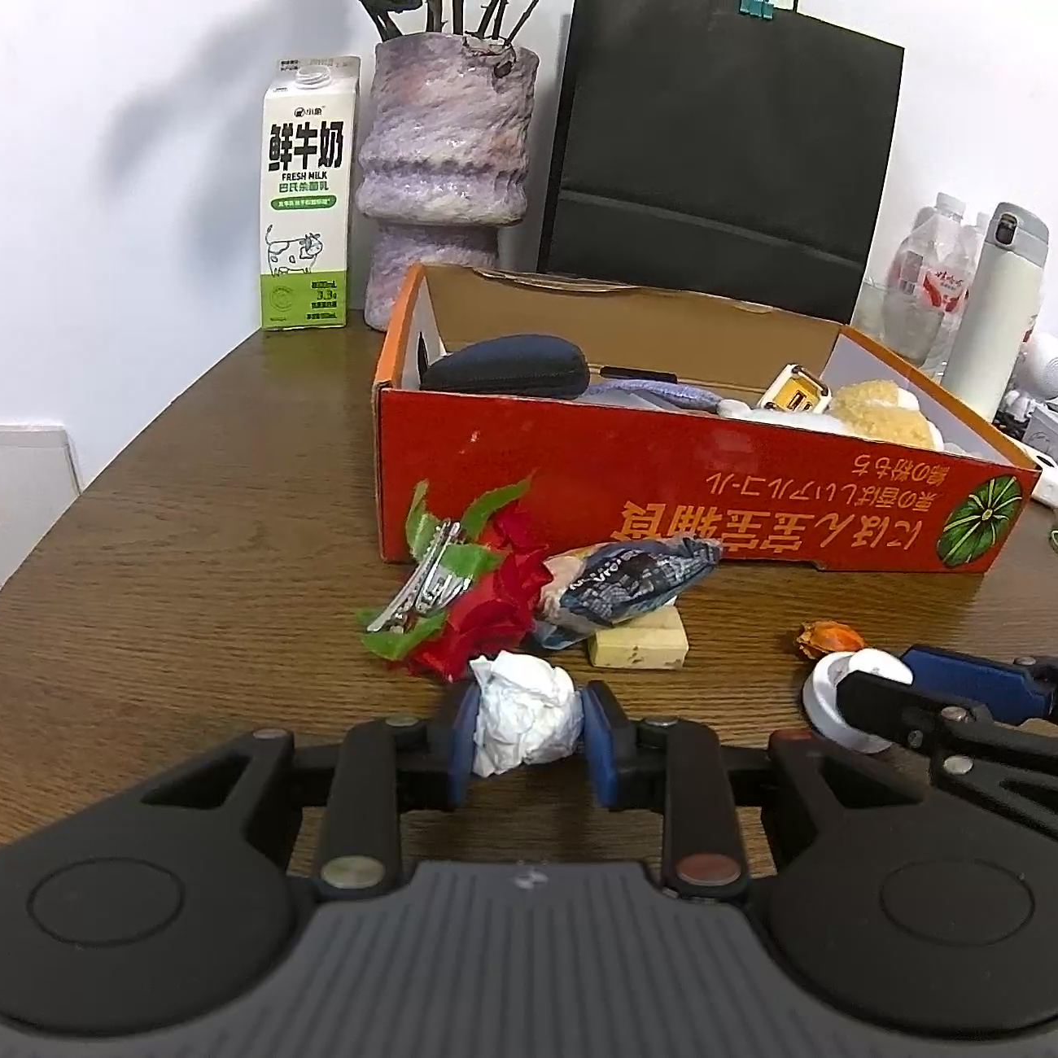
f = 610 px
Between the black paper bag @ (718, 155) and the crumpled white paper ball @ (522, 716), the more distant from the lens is the black paper bag.
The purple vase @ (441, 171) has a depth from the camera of 36.2 centimetres.
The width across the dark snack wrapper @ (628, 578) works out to 2.6 centimetres.
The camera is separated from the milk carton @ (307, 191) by 38.8 centimetres.
